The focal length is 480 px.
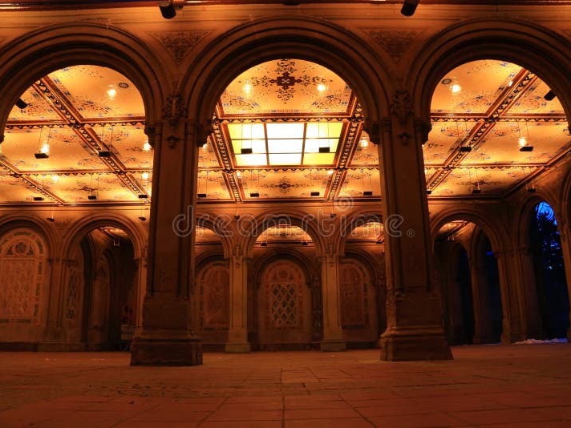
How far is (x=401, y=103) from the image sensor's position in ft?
27.3

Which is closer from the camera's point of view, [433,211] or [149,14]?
[149,14]

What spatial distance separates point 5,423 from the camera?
7.03ft

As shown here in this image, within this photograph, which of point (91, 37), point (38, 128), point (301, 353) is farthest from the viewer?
point (301, 353)

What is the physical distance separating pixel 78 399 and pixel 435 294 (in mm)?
5690

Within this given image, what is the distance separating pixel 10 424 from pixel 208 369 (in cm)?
427

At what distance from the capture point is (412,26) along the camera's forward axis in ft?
29.2

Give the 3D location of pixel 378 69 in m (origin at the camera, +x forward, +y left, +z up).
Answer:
(8.56, -1.66, 2.57)

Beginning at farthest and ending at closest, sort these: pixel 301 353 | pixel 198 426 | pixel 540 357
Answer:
1. pixel 301 353
2. pixel 540 357
3. pixel 198 426

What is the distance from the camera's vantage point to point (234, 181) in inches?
644

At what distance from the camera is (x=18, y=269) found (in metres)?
19.0

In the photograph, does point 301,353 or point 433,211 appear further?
point 433,211

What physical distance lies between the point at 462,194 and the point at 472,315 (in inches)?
343

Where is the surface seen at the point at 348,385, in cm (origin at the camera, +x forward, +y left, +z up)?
(371, -48, -132)

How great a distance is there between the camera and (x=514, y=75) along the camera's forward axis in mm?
10480

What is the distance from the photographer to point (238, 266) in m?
17.9

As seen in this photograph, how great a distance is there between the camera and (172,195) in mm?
8072

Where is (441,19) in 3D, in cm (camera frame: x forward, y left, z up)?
(894, -290, 361)

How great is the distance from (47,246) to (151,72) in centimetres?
1296

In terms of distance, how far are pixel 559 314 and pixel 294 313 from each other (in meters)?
11.4

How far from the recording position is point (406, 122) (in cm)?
822

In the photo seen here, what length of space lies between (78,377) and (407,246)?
503 centimetres
